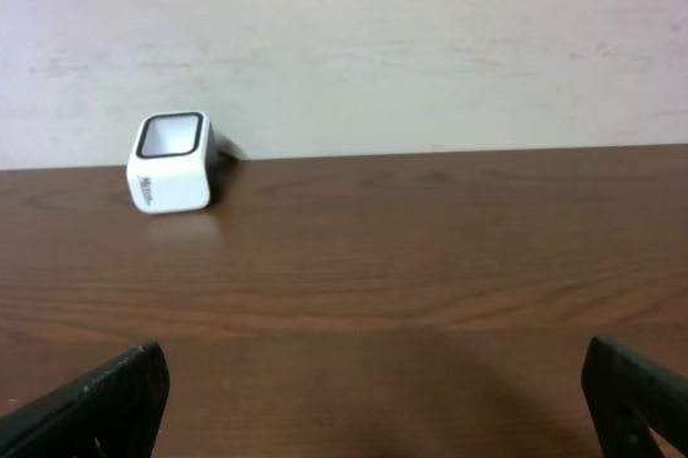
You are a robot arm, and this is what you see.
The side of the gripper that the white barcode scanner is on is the left.
